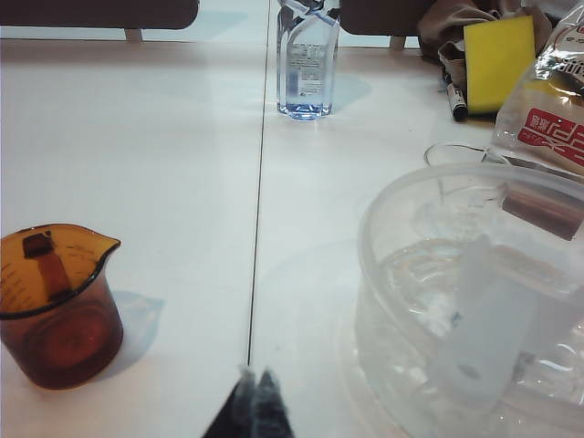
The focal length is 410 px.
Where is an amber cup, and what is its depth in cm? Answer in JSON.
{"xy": [56, 306], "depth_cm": 16.9}
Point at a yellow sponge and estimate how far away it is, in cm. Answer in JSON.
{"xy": [498, 59], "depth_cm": 44.7}
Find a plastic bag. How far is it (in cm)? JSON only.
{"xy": [557, 99], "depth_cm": 33.3}
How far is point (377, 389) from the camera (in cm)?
21.0
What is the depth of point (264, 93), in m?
0.501
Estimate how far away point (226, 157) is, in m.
0.383
